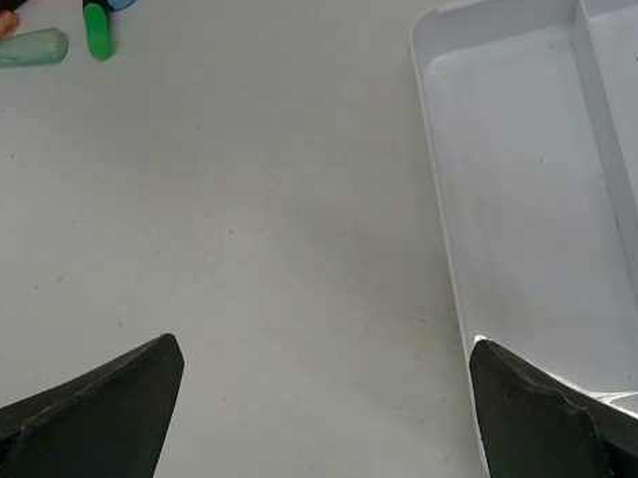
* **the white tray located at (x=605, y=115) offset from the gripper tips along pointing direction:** 17.6 cm.
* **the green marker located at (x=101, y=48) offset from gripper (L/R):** Left: 18.9 cm.
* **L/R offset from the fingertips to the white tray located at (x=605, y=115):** Right: 14.4 cm.
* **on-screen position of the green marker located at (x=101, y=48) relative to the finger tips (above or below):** Above.
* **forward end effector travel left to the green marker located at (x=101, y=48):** 32.9 cm.
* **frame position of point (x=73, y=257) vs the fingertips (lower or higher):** Higher.
